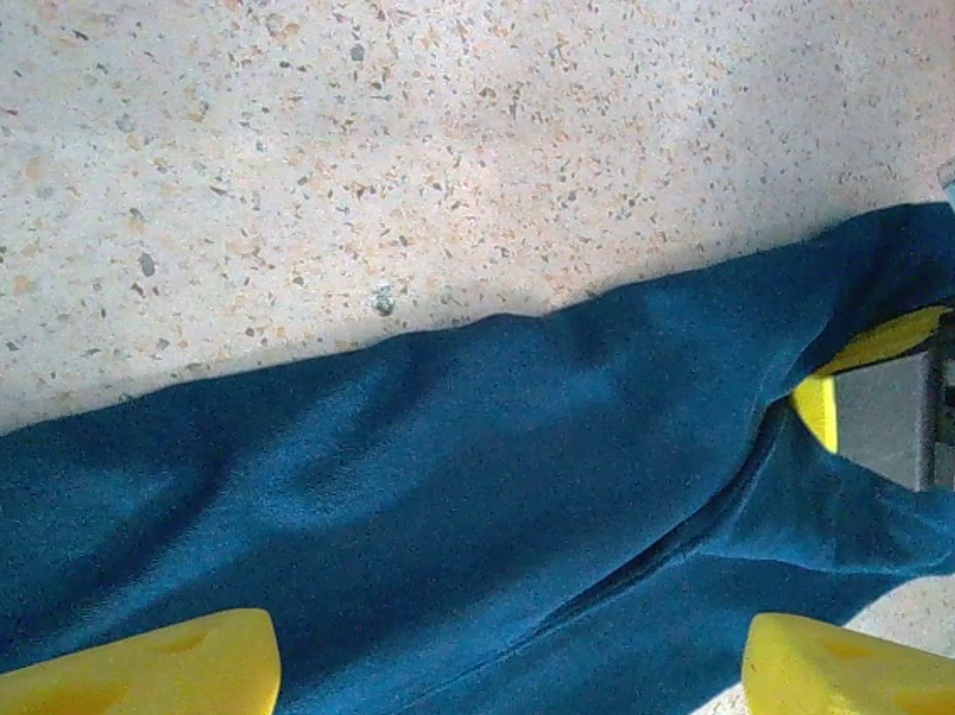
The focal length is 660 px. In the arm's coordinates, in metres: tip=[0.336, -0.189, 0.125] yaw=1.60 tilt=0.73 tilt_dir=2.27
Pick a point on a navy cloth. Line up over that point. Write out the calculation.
Navy cloth: at (469, 489)
Spot straight below the gripper: (289, 515)
Error right in the image ≈ 0.057 m
Error up in the image ≈ 0.002 m
Image right, in the arm's axes = (cos(yaw), sin(yaw)) = (cos(1.60), sin(1.60)) = (-0.029, 1.000)
Image up, in the arm's axes = (-sin(yaw), cos(yaw)) = (-1.000, -0.029)
Move = error right * image right + error up * image up = 0.057 * (-0.029, 1.000) + 0.002 * (-1.000, -0.029) = (-0.004, 0.057) m
Target = tip + move = (0.336, -0.189) + (-0.004, 0.057) = (0.332, -0.132) m
Distance to move = sqrt((-0.004)^2 + 0.057^2) = 0.057 m
Lined up already (within 0.02 m)? 0.057 >= 0.02, so no
